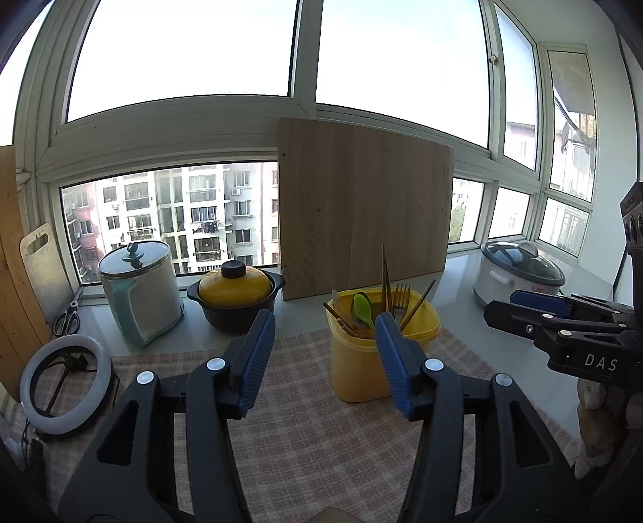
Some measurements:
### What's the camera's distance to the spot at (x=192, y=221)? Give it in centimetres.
55.9cm

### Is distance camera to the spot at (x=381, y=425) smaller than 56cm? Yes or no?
Yes

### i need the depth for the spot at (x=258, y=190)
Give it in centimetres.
59.9cm

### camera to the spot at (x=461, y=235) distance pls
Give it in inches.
39.4in

